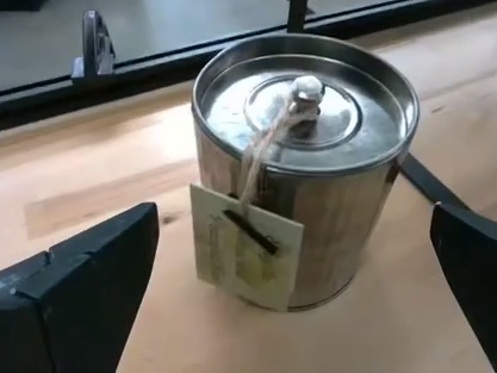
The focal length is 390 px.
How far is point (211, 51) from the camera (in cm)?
29.0
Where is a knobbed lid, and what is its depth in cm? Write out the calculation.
Location: (366, 136)
Opposite edges: (193, 99), (417, 109)
Span in pixels = sqrt((417 - 193)^2 + (109 - 99)^2) = 224 px
Real span ≈ 7.3 cm
Depth = focal length * real span / span in pixels = 390 * 7.3 / 224 = 12.7 cm
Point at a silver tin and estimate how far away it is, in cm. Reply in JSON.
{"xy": [328, 175], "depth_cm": 10.9}
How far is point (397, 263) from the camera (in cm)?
18.5
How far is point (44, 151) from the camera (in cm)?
23.2
